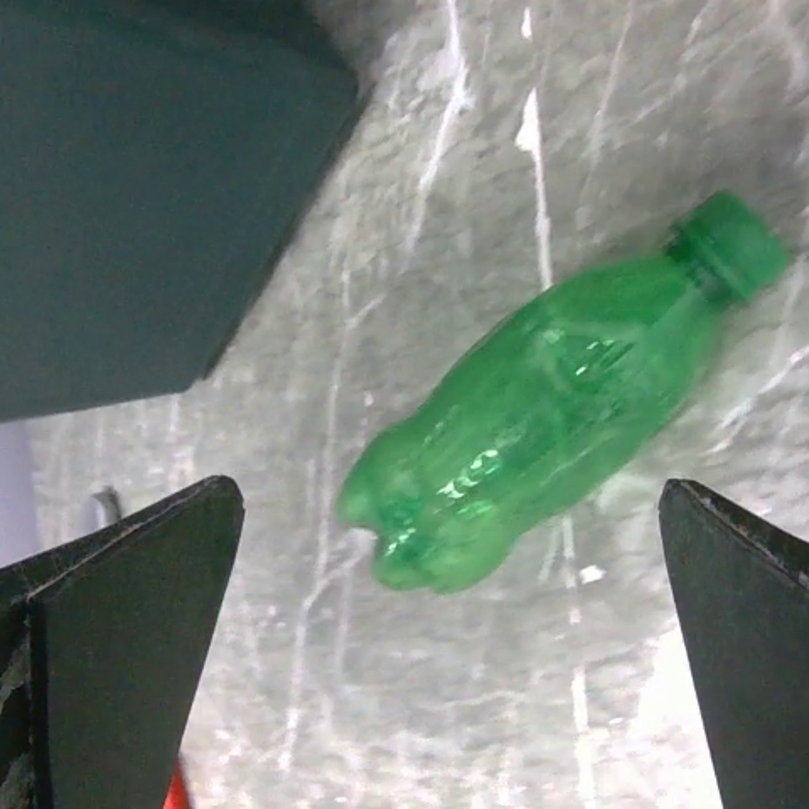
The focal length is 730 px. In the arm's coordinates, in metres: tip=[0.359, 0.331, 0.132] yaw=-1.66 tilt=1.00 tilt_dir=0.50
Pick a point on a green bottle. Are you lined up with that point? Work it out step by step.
Green bottle: pixel (567, 388)
Going straight down, the gripper lands at: (698, 434)
Offset right in the image ≈ -0.017 m
Offset up in the image ≈ 0.017 m
Image right, in the arm's axes = (cos(yaw), sin(yaw)) = (cos(-1.66), sin(-1.66)) = (-0.089, -0.996)
Image up, in the arm's axes = (-sin(yaw), cos(yaw)) = (0.996, -0.089)
Move = offset right × image right + offset up × image up = -0.017 × (-0.089, -0.996) + 0.017 × (0.996, -0.089) = (0.018, 0.015) m
Goal = tip + move = (0.359, 0.331) + (0.018, 0.015) = (0.377, 0.346) m
Length of the move = √(0.018² + 0.015²) = 0.023 m
Lined up (within 0.02 m)? 0.023 ≥ 0.02, so no
